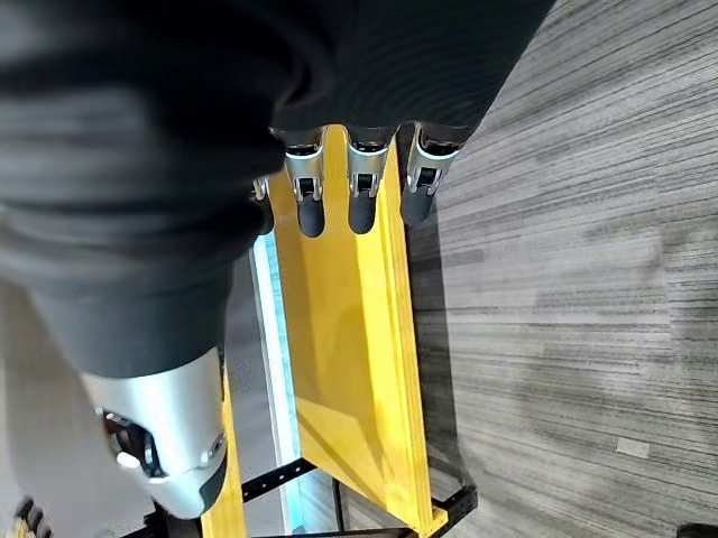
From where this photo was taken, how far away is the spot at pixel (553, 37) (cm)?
The spot at pixel (553, 37) is at a depth of 51.3 centimeters.

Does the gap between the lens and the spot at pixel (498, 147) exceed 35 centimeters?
Yes

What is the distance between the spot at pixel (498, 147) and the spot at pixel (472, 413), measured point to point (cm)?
Straight-line distance, the spot at pixel (498, 147) to the spot at pixel (472, 413): 50.0 centimeters.

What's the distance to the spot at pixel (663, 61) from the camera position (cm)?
In this image, the depth of the spot at pixel (663, 61) is roughly 42.4 centimeters.

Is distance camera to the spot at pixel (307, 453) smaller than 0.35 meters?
No

